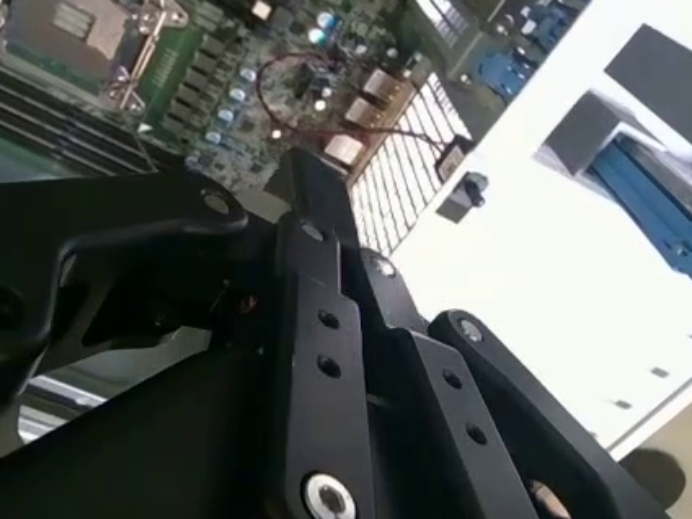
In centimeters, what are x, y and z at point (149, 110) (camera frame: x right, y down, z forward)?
(-10.8, -8.2, 34.1)

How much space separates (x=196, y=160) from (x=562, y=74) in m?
0.223

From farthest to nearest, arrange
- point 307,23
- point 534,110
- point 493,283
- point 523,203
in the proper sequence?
1. point 493,283
2. point 523,203
3. point 307,23
4. point 534,110

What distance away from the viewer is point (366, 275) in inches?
4.67

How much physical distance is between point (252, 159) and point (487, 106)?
0.582ft

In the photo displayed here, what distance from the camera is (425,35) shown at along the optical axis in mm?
275

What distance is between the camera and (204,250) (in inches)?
4.07

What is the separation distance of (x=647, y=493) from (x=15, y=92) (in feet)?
1.122

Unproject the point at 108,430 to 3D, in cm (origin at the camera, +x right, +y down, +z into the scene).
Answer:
(-2.5, 1.8, 6.8)

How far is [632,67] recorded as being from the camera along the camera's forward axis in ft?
1.078

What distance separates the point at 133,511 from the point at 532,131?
0.567ft

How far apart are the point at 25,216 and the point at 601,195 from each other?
15.75 inches

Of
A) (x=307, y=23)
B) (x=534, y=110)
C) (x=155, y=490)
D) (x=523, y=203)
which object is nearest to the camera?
(x=155, y=490)

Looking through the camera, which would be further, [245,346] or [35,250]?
[245,346]

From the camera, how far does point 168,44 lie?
0.320 m

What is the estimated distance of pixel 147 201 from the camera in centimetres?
9.9

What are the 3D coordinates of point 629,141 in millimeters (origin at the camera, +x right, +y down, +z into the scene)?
(151, -64, 356)

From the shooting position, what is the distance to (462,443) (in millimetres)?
82

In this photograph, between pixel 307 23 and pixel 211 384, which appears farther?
pixel 307 23

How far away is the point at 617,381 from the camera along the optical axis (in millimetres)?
530

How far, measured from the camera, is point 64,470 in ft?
0.200

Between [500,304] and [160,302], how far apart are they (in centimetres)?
39.5

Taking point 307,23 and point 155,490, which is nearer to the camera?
point 155,490
